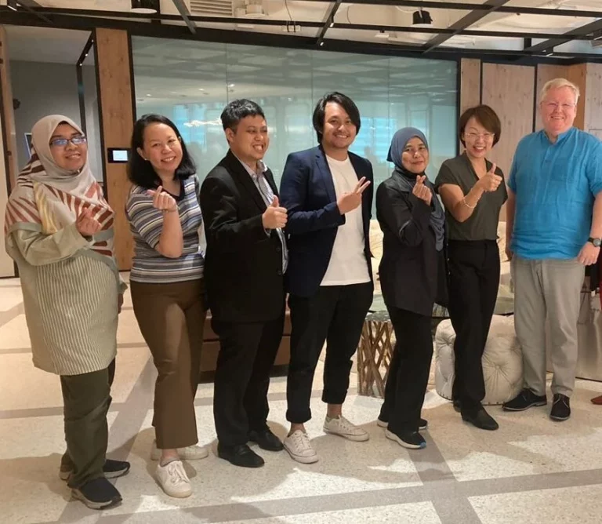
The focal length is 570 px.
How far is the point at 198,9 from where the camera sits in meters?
6.08

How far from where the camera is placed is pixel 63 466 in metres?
2.27

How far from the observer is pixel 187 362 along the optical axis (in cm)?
217

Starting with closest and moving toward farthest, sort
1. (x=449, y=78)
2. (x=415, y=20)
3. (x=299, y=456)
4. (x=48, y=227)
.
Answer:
(x=48, y=227)
(x=299, y=456)
(x=415, y=20)
(x=449, y=78)

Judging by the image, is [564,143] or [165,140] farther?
[564,143]

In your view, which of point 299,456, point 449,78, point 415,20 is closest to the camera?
point 299,456

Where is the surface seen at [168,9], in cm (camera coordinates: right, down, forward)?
(-145, -277, 623)

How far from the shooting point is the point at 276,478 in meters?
2.25

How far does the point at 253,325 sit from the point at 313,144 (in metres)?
6.07

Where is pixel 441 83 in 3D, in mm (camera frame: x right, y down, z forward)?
(2061, -2612, 8344)

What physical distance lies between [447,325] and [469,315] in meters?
0.55

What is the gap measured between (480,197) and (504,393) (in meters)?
1.09

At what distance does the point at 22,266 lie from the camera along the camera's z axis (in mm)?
1939

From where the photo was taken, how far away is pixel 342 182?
2.31 metres

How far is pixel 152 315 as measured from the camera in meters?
2.10

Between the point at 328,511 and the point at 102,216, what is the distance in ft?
4.34

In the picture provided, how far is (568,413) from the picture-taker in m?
2.76

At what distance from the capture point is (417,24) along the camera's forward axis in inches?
259

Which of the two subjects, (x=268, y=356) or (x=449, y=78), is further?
(x=449, y=78)

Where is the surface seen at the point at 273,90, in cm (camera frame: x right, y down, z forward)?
(-36, -226, 753)

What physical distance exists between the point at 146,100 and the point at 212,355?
474 cm

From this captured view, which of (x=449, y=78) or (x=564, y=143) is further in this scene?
(x=449, y=78)

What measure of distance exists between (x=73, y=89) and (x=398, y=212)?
8565mm
